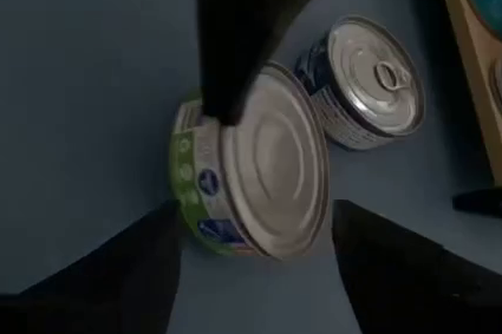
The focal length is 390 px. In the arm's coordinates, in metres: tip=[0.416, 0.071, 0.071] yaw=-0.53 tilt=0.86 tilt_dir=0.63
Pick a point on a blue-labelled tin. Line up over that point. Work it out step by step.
Blue-labelled tin: at (364, 83)
Spot straight below the gripper: (168, 252)
Error right in the picture: about 0.110 m
Error up in the picture: about 0.105 m
Picture right, in the arm's axes = (cos(yaw), sin(yaw)) = (cos(-0.53), sin(-0.53)) = (0.863, -0.506)
Picture up, in the arm's axes = (-sin(yaw), cos(yaw)) = (0.506, 0.863)
Move = error right * picture right + error up * picture up = 0.110 * (0.863, -0.506) + 0.105 * (0.506, 0.863) = (0.148, 0.035) m
New position = tip + move = (0.416, 0.071) + (0.148, 0.035) = (0.564, 0.106) m
Distance to move = sqrt(0.148^2 + 0.035^2) = 0.152 m
Lined up to begin with (within 0.02 m)? 0.152 >= 0.02, so no
